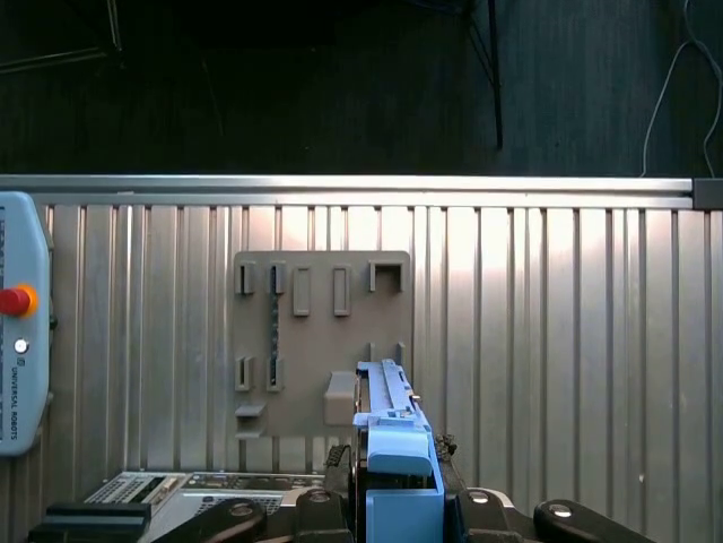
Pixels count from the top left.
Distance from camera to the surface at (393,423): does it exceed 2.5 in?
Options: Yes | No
Yes
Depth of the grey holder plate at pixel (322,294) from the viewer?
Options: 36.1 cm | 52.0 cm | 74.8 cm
52.0 cm
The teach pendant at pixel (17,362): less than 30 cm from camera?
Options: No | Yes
No
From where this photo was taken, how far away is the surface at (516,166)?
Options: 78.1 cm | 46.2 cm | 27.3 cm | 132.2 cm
132.2 cm
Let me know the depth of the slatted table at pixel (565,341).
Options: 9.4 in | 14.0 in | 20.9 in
20.9 in
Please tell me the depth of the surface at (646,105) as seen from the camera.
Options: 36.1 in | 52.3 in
52.3 in
